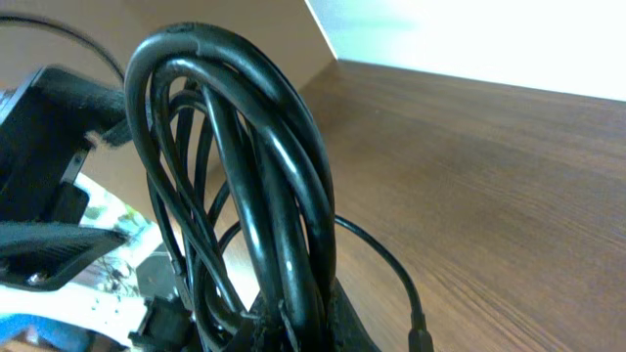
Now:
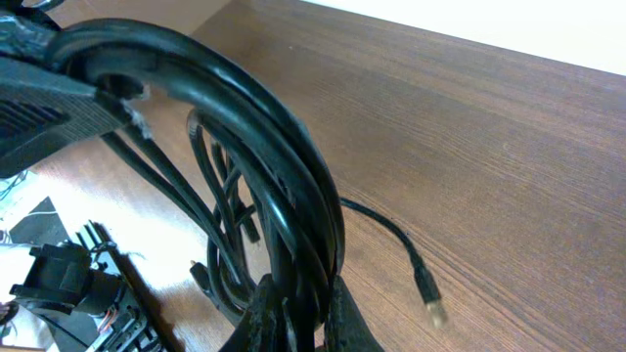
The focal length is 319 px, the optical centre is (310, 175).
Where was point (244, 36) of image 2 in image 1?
[332, 102]
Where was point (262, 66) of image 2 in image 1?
[349, 130]
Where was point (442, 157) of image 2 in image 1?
[549, 230]
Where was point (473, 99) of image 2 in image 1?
[587, 162]
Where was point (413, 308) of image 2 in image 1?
out of view
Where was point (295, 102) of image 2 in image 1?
[381, 165]
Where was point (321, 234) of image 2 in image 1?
moved
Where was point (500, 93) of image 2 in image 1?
[624, 155]
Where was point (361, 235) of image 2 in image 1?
[453, 313]
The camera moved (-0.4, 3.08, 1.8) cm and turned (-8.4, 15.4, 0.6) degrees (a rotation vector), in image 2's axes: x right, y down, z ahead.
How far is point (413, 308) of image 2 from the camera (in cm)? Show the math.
In image 1: out of view, so can't triangulate
Depth ≈ 40.0 cm
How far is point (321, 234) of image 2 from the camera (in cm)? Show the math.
In image 1: it moved, so can't triangulate
Depth ≈ 8.6 cm
